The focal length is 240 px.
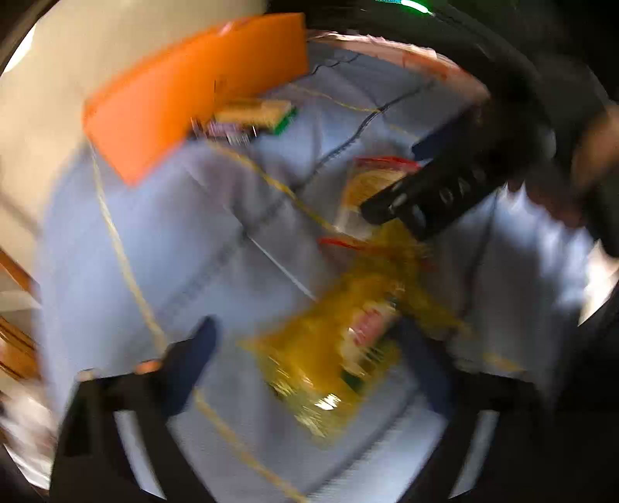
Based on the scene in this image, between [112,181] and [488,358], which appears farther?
[112,181]

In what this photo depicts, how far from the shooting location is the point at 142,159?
0.602 feet

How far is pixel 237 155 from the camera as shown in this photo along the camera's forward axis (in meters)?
0.176

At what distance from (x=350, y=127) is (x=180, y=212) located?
157 mm

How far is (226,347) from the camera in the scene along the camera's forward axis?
105 mm

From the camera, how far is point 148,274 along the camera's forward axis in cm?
12.8

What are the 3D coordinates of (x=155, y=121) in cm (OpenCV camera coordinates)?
(-14.6, -13.0, 16.7)

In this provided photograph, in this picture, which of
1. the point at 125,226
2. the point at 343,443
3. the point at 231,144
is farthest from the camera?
the point at 231,144

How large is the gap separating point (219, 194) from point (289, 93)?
0.560 ft

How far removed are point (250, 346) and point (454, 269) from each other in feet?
0.368

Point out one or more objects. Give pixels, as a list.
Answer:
- red-edged packet [368,182]
- yellow packet [329,360]

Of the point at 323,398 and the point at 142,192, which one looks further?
the point at 142,192

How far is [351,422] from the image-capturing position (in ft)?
0.275

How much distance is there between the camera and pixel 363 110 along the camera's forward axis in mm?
199

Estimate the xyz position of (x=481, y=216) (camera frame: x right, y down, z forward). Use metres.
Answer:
(0.116, -0.027, 0.125)

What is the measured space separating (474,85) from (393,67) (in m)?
0.145

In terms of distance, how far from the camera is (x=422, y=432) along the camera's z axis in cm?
7.6

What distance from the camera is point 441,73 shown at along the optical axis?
0.258 meters
